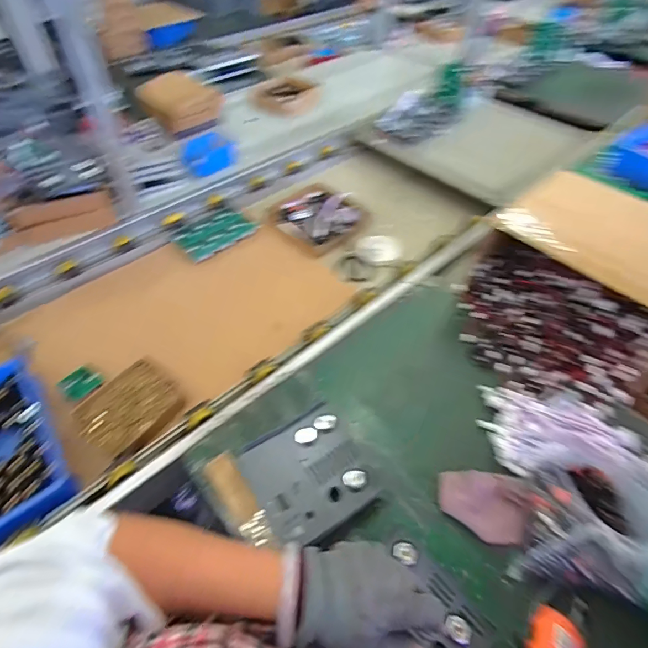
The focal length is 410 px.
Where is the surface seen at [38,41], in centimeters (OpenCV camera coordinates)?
(-76.8, -76.0, 99.2)

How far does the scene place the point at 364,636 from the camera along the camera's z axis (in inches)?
12.86

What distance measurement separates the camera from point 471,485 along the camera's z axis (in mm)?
650

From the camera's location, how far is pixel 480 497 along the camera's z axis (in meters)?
0.64

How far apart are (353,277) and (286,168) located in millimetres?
461

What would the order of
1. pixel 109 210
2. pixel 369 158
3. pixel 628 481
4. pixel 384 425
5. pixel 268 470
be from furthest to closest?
pixel 369 158 > pixel 109 210 > pixel 384 425 > pixel 268 470 > pixel 628 481

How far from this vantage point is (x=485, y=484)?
649mm

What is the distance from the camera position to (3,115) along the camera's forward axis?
1.02 m

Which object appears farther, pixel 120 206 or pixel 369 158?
pixel 369 158

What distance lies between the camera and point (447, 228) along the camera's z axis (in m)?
1.17

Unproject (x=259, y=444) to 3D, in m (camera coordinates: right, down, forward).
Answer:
(-0.104, 0.186, 0.656)

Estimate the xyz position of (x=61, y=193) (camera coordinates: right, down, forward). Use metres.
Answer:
(-0.652, -0.326, 0.948)

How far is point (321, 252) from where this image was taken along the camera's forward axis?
110.1cm

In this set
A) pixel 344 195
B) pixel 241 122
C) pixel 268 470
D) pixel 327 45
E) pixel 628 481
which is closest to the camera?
pixel 628 481

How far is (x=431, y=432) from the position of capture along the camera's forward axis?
79.2cm

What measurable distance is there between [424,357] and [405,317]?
3.66 inches

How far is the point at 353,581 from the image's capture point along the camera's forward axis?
1.122ft

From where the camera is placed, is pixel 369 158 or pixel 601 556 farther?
pixel 369 158

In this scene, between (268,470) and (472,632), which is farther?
(268,470)

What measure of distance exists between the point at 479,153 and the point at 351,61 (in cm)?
111.6

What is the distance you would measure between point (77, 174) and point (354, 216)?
28.92 inches

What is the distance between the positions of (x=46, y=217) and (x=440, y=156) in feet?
3.81

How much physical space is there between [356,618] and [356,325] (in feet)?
1.90
